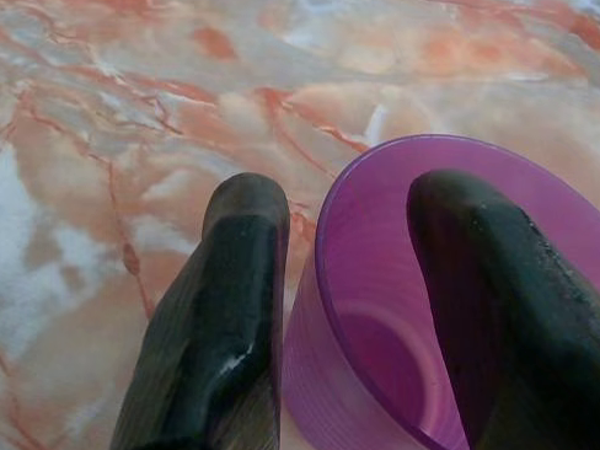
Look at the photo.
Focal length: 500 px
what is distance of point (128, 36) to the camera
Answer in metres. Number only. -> 0.230
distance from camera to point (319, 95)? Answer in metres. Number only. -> 0.239
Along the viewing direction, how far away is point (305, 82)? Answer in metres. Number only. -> 0.242
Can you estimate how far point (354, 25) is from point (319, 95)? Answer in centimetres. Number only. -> 6.9
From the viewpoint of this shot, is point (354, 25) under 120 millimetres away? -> No
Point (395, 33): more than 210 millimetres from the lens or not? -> Yes
